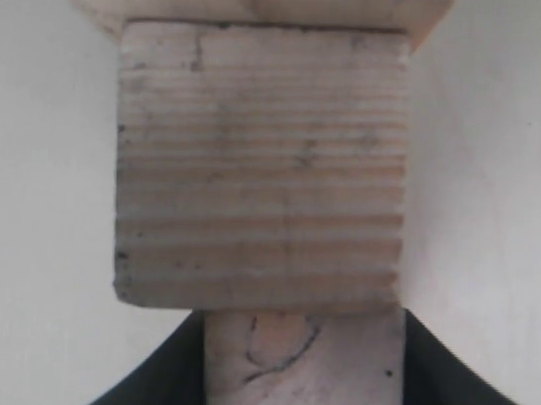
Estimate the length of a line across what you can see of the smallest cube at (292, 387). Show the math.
Physical span ≈ 3.8 cm
Opposite edges: (205, 387), (402, 387)
Span in the image = 402 - 205 = 197 px
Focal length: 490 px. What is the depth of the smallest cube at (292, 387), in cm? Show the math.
Distance from the camera = focal length · physical span / span in the image = 490 · 3.8 / 197 = 9.5 cm
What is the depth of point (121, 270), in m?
0.09
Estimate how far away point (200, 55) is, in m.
0.08
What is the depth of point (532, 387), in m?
0.14
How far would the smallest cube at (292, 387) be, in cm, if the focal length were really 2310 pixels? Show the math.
Distance from the camera = focal length · physical span / span in the image = 2310 · 3.8 / 197 = 44.6 cm
